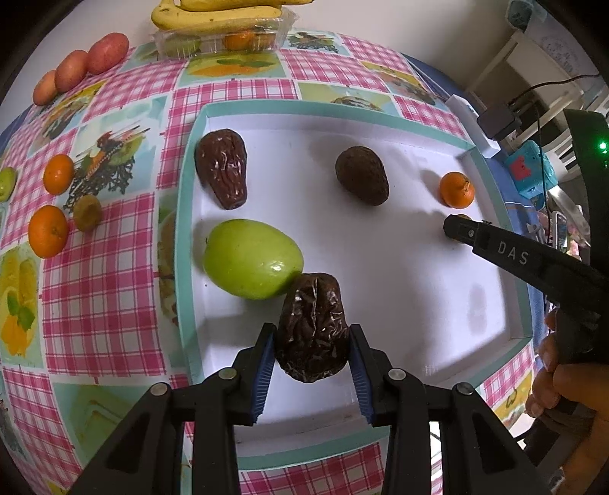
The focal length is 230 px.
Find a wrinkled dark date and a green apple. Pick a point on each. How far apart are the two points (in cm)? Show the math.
Wrinkled dark date: pixel (312, 328), depth ≈ 10.2 cm
Green apple: pixel (251, 259), depth ≈ 10.4 cm
Difference in the image plane ≈ 4.1 cm
Depth difference = 10.4 − 10.2 = 0.2 cm
Total distance = √(difference in the image plane² + depth difference²) = √(4.1² + 0.2²) = 4.1 cm
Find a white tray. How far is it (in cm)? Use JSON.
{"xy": [381, 289], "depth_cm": 15.5}
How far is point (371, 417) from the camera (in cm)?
6.2
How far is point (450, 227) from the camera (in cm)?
16.9
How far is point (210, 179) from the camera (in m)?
0.13
